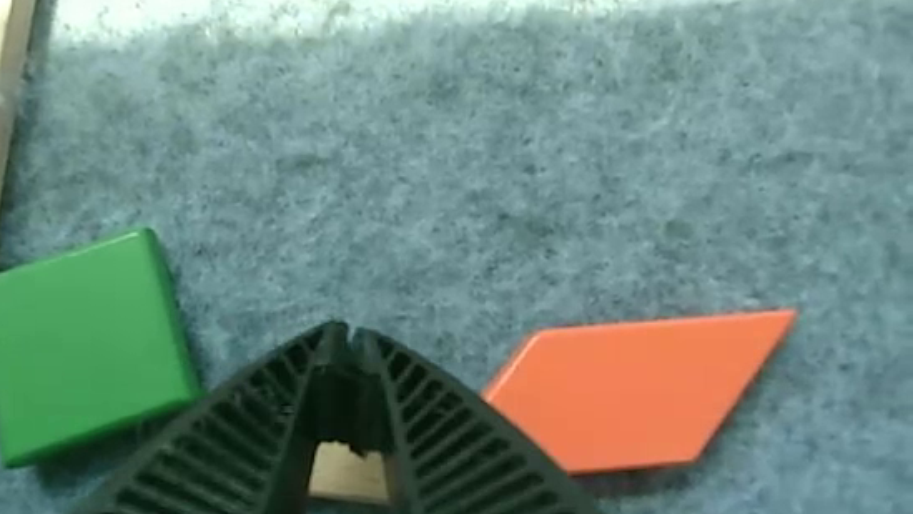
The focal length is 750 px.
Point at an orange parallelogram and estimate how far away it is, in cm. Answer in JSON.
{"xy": [639, 386], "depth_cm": 13.4}
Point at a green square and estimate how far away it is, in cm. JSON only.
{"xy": [83, 343], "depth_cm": 13.6}
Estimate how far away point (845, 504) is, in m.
0.137
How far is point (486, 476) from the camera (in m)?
0.092
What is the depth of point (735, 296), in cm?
14.7
